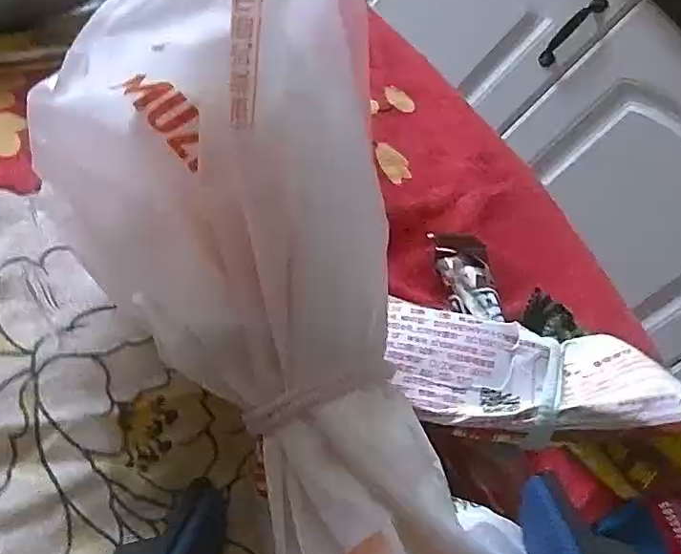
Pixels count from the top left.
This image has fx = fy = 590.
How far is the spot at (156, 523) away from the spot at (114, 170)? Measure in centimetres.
approximately 6.8 cm

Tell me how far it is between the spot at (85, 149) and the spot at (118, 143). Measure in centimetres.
approximately 0.9 cm

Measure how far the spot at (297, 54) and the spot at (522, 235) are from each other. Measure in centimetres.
approximately 18.2 cm

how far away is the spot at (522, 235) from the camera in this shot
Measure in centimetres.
approximately 25.0 cm

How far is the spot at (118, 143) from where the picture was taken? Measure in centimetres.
approximately 9.5 cm

